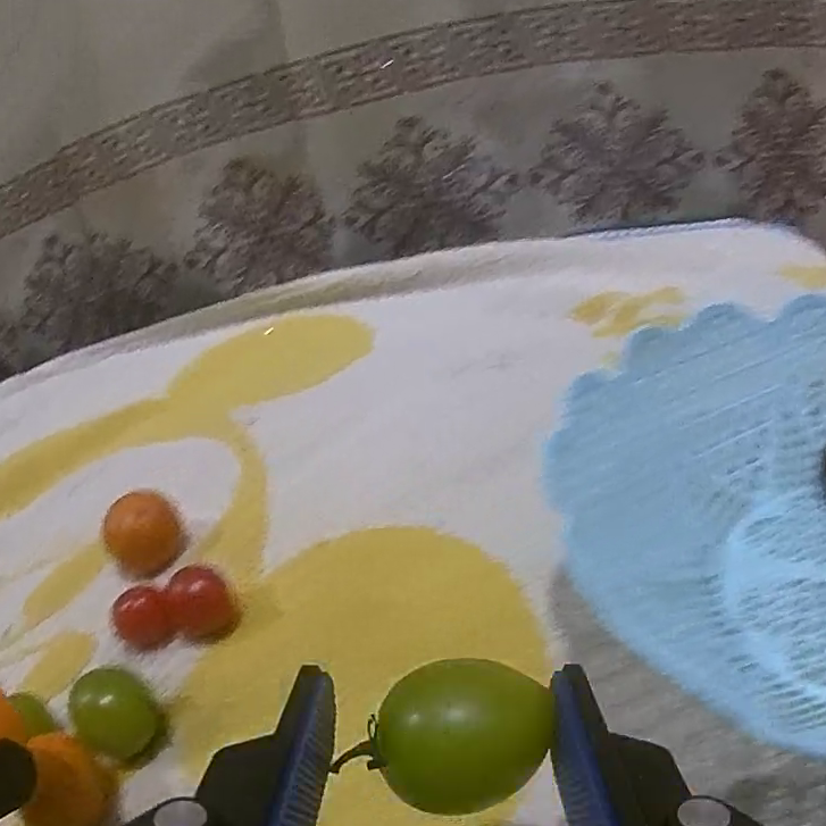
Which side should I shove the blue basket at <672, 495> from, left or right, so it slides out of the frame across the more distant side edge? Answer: right
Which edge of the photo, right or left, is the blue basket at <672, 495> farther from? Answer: left
